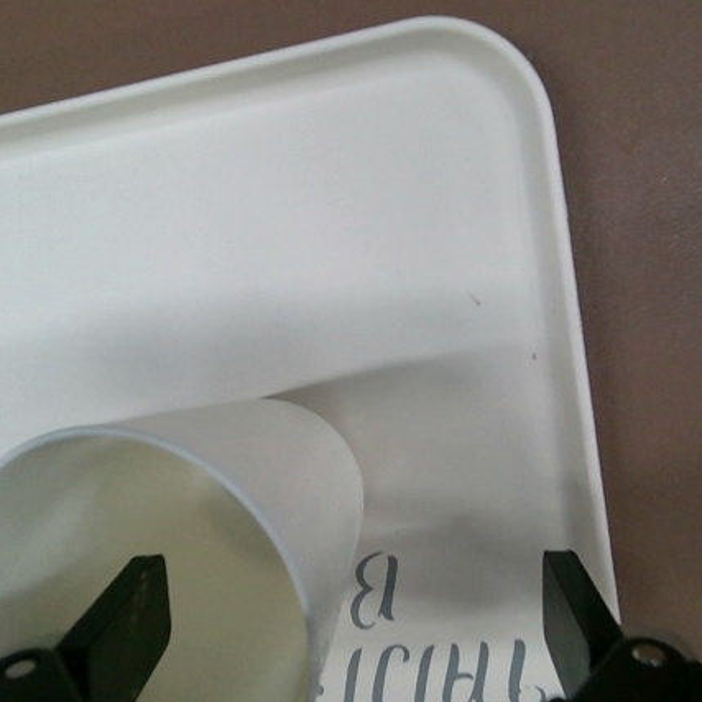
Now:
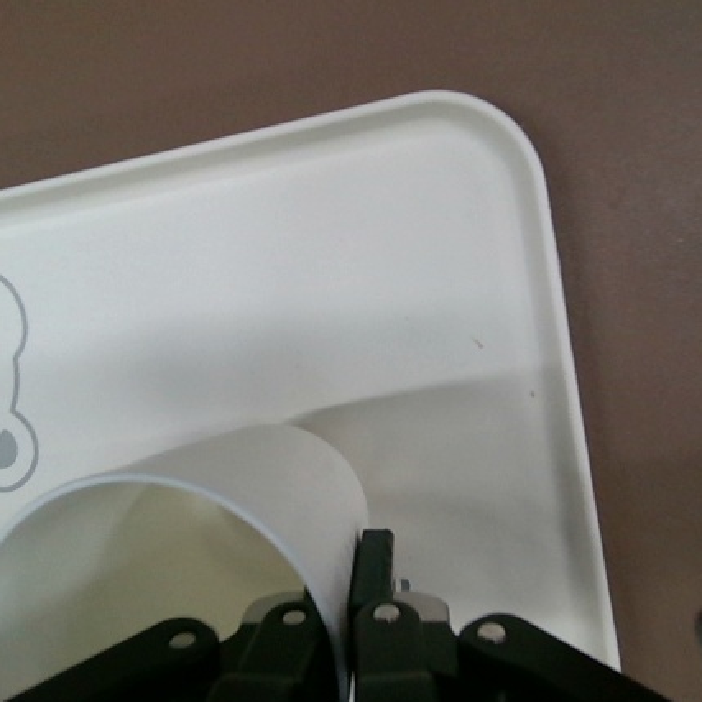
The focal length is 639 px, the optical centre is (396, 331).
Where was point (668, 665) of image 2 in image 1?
hidden
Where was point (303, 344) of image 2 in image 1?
[285, 300]
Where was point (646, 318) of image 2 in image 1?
[661, 274]
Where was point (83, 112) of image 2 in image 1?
[45, 43]
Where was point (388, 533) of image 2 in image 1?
on the gripper
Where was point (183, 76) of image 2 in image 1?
[155, 3]
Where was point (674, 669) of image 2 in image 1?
hidden
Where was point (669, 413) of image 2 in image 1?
[683, 379]
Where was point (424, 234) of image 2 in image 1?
[419, 179]
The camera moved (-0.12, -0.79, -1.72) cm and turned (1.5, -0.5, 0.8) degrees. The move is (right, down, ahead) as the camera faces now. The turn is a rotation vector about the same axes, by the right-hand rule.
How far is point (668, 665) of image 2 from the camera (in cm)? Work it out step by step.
Same point in image 1: hidden, so can't triangulate
Depth ≈ 19.7 cm
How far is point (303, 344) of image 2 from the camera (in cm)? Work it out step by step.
Same point in image 1: (285, 300)
Lens distortion: small
With the camera's turn undone = (285, 300) rotated by (-1.5, 0.5, -0.8) degrees = (291, 318)
Parallax in y = 318 - 344 = -26 px
Pixels from centre = 318 - 331 = -13 px
Depth = (focal length × move down - pixels from centre × move ahead) / parallax = (639 × (-0.79) - (-13) × (-1.72)) / (-26) = (-504.81 - 22.36) / (-26) = -527.17 / (-26) = 20.3 cm
